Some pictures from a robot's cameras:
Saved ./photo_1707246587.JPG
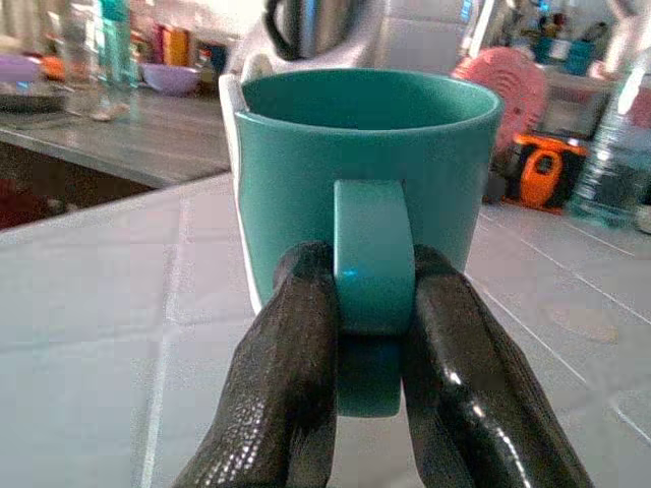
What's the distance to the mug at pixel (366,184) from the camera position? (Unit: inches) 3.6 inches
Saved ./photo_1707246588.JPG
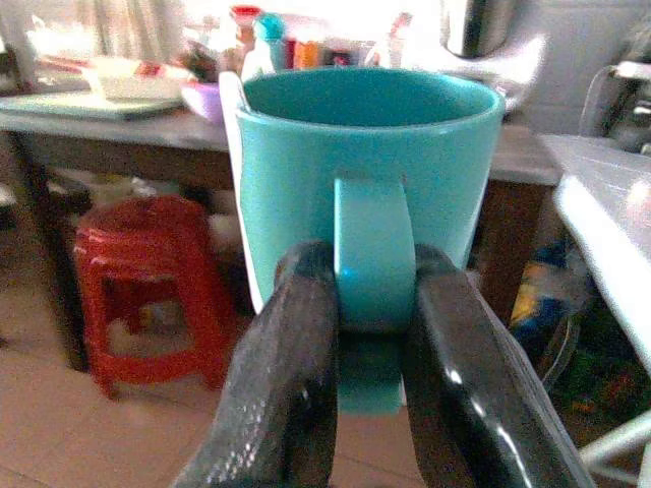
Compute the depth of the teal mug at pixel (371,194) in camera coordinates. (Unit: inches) 3.3 inches
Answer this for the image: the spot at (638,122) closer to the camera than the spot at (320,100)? No
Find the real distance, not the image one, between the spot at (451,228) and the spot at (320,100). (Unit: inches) 3.1 inches
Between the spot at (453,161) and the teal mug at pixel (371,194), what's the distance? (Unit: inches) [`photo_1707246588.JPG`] 0.9 inches
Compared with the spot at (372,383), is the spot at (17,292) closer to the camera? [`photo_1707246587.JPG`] No
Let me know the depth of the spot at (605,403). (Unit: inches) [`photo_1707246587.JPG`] 8.1 inches
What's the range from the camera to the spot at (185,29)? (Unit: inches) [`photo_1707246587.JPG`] 43.4 inches
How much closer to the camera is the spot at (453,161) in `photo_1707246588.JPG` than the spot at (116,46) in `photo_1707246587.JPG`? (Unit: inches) 34.1 inches
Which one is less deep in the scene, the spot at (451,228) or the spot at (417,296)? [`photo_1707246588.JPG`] The spot at (417,296)
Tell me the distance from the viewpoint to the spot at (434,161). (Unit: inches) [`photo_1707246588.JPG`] 3.6 inches
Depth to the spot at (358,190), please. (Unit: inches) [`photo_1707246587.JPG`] 3.5 inches
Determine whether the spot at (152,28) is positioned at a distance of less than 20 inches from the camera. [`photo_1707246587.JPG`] No
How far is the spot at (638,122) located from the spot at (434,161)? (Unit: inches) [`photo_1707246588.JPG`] 37.5 inches
